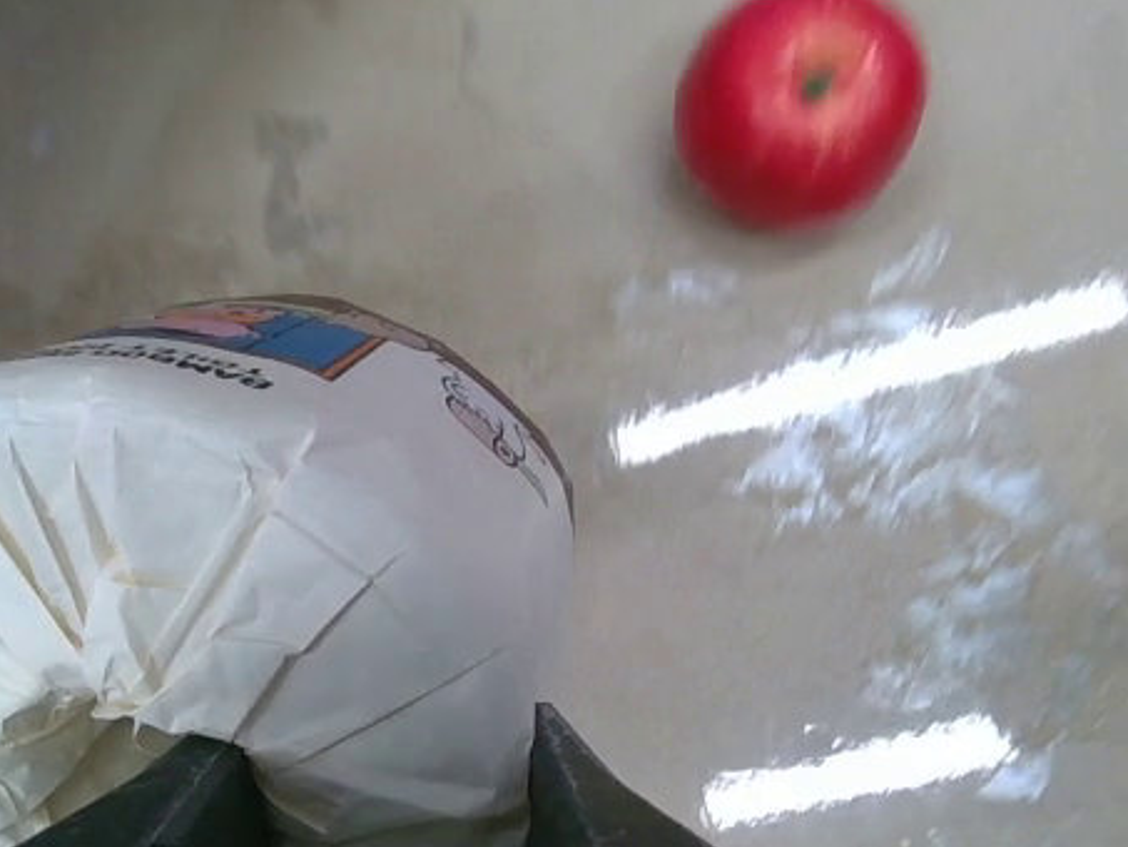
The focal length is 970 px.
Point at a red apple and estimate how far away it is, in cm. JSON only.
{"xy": [800, 98], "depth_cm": 28.7}
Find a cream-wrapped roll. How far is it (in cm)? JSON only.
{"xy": [260, 524], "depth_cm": 11.5}
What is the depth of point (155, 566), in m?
0.118
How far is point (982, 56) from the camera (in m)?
0.341
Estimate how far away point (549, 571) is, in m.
0.144
